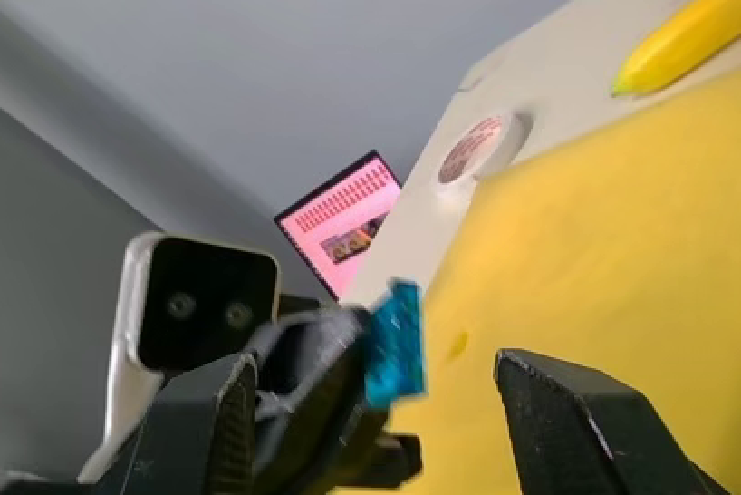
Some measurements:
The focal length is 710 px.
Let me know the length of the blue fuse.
0.8 inches
